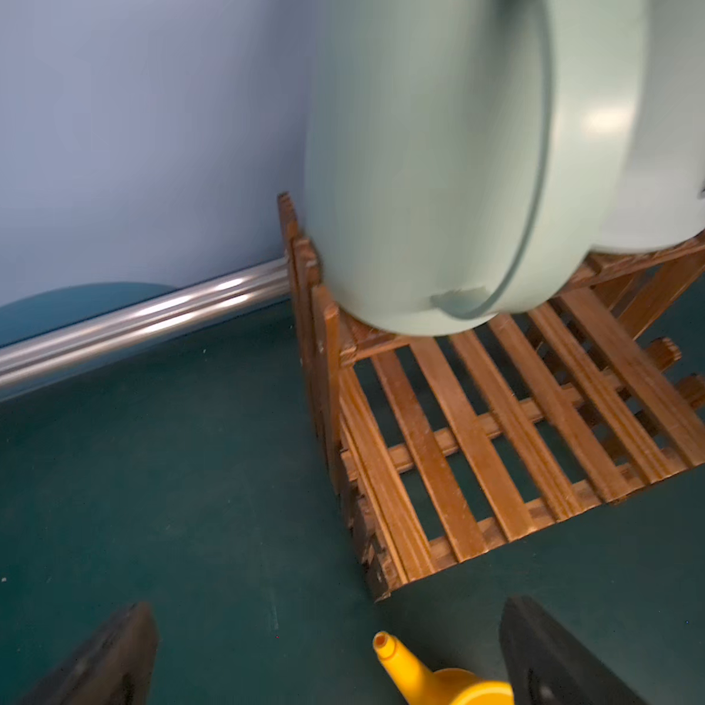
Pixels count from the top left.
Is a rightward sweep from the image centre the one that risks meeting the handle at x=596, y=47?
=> yes
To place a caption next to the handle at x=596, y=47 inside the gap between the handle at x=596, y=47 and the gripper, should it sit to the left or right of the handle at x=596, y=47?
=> left
